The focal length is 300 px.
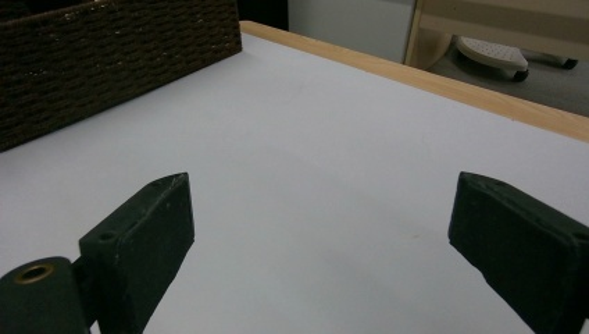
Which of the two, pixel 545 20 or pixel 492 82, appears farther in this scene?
pixel 492 82

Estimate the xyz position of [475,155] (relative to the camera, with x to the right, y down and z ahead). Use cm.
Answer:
(18.8, -1.2, 31.1)

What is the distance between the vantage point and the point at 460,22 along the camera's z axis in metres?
1.24

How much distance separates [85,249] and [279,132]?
302 millimetres

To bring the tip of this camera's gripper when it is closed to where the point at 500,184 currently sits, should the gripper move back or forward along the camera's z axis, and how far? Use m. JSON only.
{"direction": "back", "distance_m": 0.027}

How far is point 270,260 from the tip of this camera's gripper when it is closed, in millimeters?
143

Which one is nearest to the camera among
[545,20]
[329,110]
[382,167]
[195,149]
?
[382,167]

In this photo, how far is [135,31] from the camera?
392mm

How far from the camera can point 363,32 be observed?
4.908 feet

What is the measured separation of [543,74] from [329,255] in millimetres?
1966

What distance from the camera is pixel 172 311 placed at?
0.688 ft

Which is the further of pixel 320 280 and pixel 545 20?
pixel 545 20

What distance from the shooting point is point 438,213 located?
259mm

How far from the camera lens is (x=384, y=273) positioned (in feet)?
0.73

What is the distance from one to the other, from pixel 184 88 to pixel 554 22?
1.29m

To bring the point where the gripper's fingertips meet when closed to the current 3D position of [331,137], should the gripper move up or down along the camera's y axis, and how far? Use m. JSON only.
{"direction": "up", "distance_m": 0.040}

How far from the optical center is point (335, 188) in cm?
28.7

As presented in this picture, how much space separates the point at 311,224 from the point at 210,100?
0.25 metres

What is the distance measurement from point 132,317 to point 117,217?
0.02 meters

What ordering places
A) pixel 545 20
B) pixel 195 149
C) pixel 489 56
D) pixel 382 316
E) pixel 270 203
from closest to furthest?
pixel 382 316
pixel 270 203
pixel 195 149
pixel 545 20
pixel 489 56

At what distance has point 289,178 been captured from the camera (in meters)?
0.30

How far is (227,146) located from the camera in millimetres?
340

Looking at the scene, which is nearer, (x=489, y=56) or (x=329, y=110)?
(x=329, y=110)

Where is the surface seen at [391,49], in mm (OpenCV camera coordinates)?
(474, -572, 1466)

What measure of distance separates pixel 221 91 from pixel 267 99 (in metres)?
0.07

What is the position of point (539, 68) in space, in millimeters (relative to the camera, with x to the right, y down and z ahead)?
(1345, -535, 1638)

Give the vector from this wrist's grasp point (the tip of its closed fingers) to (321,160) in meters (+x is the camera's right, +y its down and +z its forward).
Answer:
(0.020, -0.013, 0.204)
